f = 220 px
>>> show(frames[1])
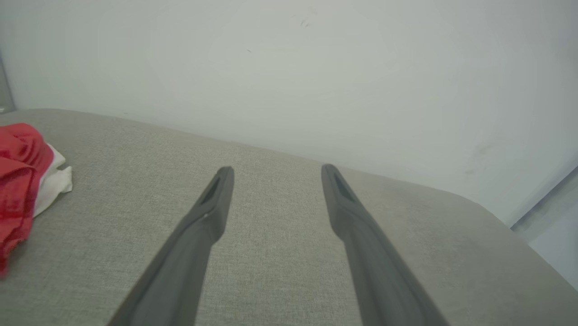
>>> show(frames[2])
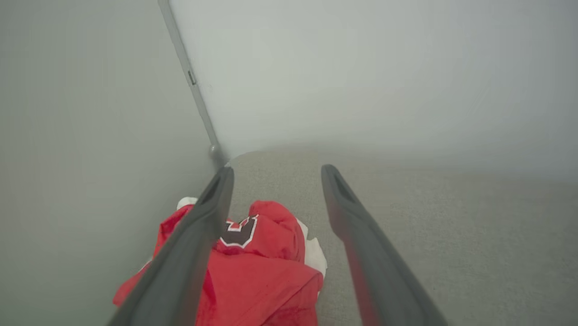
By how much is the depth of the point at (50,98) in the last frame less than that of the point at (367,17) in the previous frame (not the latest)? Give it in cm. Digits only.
20.0
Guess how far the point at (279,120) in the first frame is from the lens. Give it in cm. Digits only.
60.7
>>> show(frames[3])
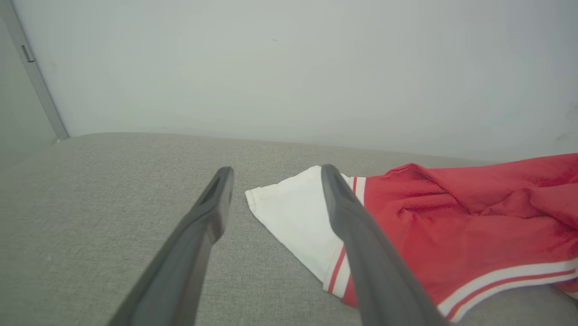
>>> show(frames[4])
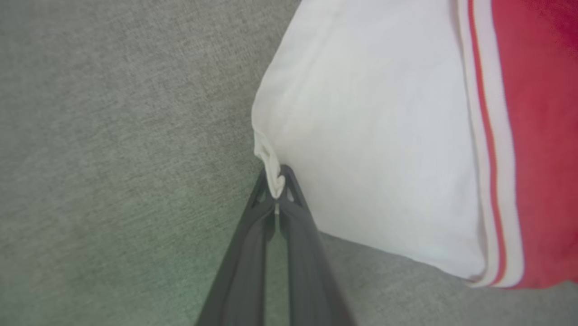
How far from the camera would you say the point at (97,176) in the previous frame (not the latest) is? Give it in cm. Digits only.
27.9
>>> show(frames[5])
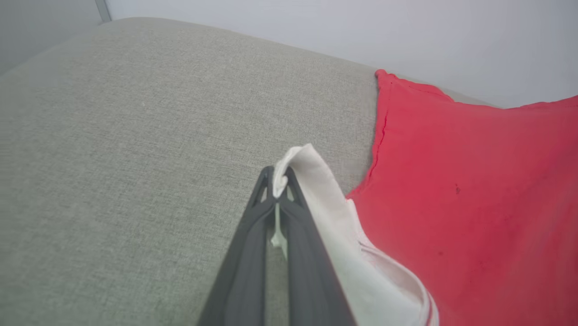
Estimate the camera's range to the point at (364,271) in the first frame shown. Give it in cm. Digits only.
6.1
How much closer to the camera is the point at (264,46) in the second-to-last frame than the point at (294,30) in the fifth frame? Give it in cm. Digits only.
43.3
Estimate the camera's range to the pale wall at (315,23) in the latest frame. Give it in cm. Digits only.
51.4
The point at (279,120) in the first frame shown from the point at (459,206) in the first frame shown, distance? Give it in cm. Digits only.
50.0
